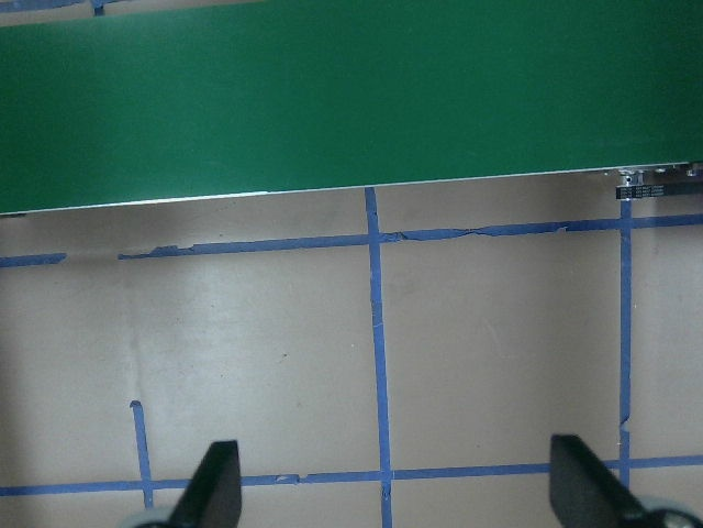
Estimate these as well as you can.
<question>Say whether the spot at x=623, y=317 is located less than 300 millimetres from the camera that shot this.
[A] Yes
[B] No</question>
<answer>B</answer>
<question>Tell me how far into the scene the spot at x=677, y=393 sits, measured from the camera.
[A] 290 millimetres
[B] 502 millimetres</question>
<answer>B</answer>
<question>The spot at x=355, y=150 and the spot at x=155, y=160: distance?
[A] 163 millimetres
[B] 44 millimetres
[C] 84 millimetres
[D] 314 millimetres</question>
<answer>A</answer>
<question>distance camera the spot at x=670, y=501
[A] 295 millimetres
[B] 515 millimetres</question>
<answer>B</answer>
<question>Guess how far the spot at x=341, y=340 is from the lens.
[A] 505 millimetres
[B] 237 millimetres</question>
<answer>A</answer>
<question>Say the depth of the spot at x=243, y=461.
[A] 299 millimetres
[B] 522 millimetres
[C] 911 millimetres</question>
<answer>B</answer>
